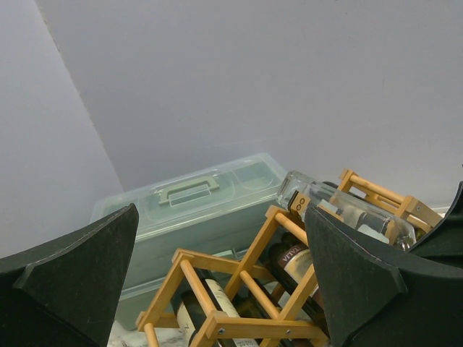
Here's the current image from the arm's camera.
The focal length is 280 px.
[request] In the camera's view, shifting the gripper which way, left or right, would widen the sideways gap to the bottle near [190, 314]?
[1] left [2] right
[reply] 2
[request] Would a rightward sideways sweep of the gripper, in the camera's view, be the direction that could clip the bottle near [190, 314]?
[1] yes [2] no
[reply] 2
